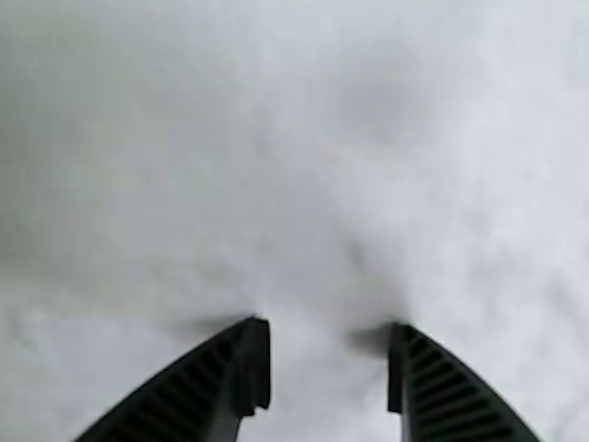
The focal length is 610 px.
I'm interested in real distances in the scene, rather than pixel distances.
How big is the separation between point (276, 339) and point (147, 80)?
69 millimetres

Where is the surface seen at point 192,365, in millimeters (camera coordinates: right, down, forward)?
(-20, 28, 116)

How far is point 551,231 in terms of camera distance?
5.36 inches

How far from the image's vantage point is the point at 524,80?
12.1 cm

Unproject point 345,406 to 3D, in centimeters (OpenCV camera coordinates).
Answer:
(1.4, 4.9, 16.1)

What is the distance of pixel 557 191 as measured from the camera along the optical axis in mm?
132

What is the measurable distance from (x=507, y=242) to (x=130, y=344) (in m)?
0.094

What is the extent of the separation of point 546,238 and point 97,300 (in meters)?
0.105

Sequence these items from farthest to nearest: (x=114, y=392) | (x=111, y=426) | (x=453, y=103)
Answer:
(x=114, y=392)
(x=453, y=103)
(x=111, y=426)

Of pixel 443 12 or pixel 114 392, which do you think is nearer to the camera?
pixel 443 12

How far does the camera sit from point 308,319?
0.486 feet

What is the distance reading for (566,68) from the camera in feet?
0.393

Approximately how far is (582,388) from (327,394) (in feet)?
0.216

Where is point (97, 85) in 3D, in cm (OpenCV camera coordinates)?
(-3.9, -2.7, 12.2)

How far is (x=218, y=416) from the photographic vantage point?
10.6 centimetres

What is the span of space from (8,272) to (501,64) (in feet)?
0.384

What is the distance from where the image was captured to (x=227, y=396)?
11.4cm

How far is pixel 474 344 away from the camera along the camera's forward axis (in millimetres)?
150

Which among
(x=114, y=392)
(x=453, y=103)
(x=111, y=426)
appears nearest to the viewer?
(x=111, y=426)

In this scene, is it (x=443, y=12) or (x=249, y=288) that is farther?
(x=249, y=288)

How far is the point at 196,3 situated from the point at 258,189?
39 millimetres

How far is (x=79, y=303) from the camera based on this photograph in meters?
0.147

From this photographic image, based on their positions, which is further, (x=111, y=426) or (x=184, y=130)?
(x=184, y=130)
